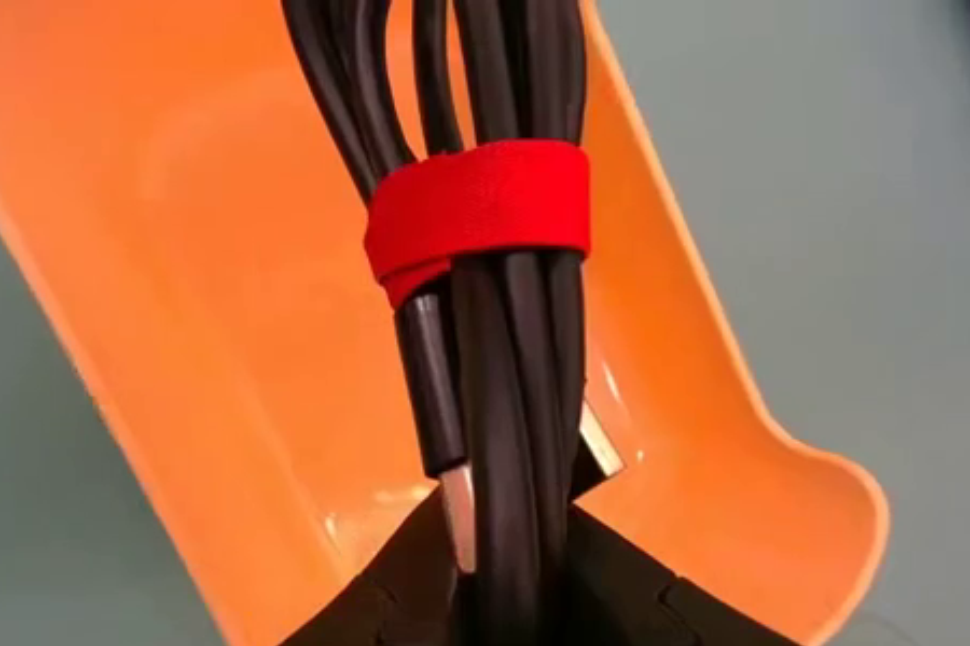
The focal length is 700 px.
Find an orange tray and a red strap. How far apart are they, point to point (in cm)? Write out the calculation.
Orange tray: pixel (130, 117), depth ≈ 18.7 cm
Red strap: pixel (494, 197), depth ≈ 7.9 cm
Gap across the image ≈ 10.3 cm
Depth gap = 18.7 - 7.9 = 10.8 cm
Straight-line distance = √(gap across the image² + depth gap²) = √(10.3² + 10.8²) = 14.9 cm
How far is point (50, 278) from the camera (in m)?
0.13
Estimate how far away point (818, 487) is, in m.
0.18
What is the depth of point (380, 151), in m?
0.09
